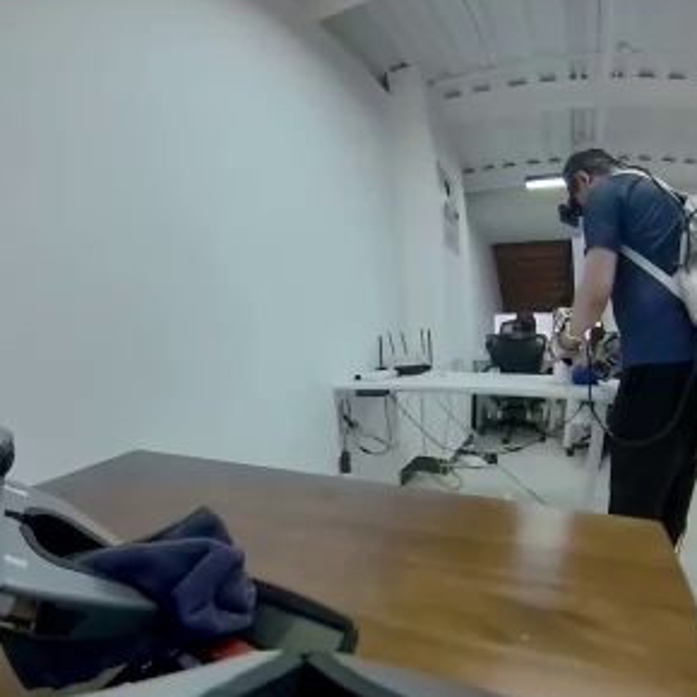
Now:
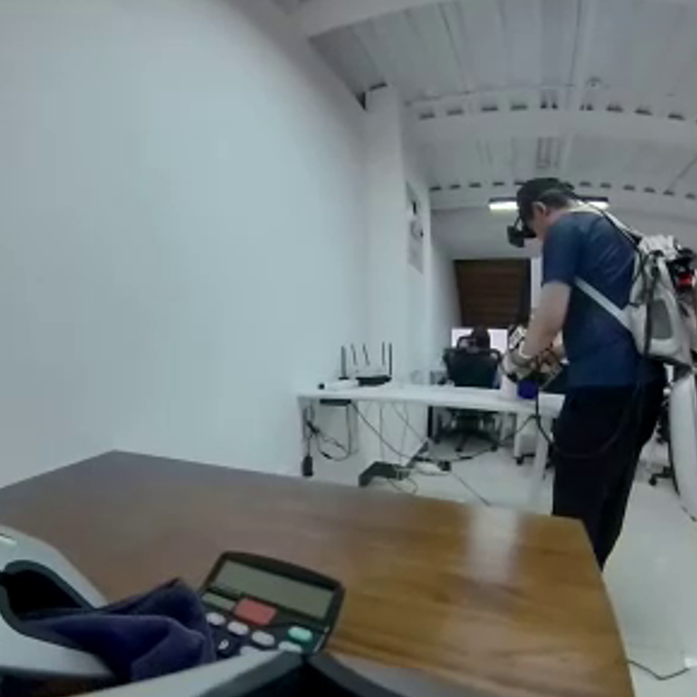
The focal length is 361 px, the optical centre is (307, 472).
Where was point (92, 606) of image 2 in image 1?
moved
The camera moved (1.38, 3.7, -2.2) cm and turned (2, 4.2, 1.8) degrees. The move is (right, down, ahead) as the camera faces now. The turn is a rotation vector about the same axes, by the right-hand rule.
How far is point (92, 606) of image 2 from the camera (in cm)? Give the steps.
Same point in image 1: it moved, so can't triangulate
Estimated depth: about 20.2 cm
